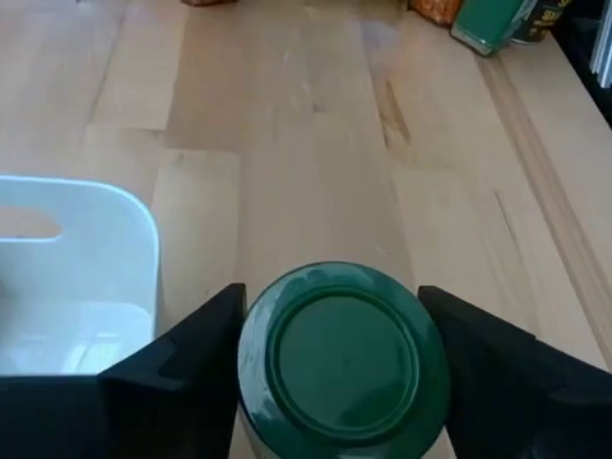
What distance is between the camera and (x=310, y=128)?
0.272 m

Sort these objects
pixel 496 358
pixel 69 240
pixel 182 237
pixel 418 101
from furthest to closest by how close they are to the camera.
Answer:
pixel 418 101 → pixel 182 237 → pixel 69 240 → pixel 496 358

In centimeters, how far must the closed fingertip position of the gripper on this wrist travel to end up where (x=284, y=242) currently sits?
11.4

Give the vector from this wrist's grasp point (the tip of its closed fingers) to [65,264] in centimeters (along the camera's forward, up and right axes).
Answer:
(4.7, 0.6, -9.9)

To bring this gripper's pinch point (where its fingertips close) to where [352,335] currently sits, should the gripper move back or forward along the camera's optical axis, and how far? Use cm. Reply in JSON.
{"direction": "back", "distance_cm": 2.6}

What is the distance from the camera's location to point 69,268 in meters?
0.158

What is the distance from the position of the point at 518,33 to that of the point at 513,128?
115mm

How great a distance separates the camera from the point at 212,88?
0.277m

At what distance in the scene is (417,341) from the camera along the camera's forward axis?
0.278 ft

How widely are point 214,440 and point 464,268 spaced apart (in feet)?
0.626

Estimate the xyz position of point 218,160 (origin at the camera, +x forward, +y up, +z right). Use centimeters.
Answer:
(24.4, 4.1, -5.2)

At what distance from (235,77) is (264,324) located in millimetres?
241

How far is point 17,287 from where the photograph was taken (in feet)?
0.550

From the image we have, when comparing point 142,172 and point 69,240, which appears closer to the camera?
point 69,240

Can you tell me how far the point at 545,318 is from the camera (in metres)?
0.226

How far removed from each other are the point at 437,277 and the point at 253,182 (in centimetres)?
11.6

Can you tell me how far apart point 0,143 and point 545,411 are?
27.6 centimetres

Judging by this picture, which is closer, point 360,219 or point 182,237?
point 182,237

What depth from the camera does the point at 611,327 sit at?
231 millimetres

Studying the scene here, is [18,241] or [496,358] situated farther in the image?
[18,241]

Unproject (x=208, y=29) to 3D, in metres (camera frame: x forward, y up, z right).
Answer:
(0.310, 0.152, -0.074)

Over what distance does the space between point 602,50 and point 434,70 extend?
0.491 feet

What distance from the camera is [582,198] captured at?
281 millimetres

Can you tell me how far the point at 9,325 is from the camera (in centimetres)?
17.2

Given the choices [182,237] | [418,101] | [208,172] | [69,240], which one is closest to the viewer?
[69,240]

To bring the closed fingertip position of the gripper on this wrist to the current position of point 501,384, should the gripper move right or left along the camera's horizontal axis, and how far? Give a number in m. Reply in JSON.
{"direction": "right", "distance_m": 0.028}

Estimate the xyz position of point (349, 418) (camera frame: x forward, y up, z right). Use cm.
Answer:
(7.7, -3.5, 0.8)
